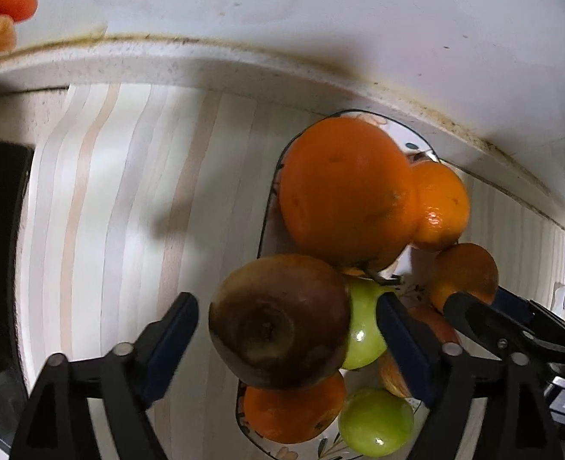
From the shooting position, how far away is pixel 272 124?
183 mm

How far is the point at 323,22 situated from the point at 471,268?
186 millimetres

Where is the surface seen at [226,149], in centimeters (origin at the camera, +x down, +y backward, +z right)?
(-5.6, -17.6, -3.9)

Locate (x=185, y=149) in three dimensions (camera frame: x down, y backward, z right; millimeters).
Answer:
(-56, -170, -68)

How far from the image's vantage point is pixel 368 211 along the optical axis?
12.3 cm

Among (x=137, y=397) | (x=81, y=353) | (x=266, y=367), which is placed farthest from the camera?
(x=81, y=353)

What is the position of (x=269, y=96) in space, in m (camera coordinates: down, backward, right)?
(-0.100, -0.181, -0.010)

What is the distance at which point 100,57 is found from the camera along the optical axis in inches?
5.63

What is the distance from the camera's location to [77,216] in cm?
15.1

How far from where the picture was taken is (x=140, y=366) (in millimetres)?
67

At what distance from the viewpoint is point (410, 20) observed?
0.348ft

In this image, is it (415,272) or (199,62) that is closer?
(199,62)

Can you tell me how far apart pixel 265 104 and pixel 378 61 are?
9.0cm

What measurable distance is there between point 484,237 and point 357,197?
0.727 feet

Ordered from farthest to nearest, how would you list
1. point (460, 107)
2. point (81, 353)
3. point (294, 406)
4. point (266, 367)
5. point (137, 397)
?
point (460, 107), point (81, 353), point (294, 406), point (266, 367), point (137, 397)

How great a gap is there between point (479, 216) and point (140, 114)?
337mm

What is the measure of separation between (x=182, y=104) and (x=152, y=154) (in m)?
0.043

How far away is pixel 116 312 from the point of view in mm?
156

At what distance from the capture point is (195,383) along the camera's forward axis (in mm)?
167

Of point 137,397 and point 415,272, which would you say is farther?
point 415,272

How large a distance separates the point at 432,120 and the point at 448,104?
0.023m

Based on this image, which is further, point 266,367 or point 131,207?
point 131,207

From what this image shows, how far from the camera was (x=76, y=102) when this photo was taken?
14.9 centimetres
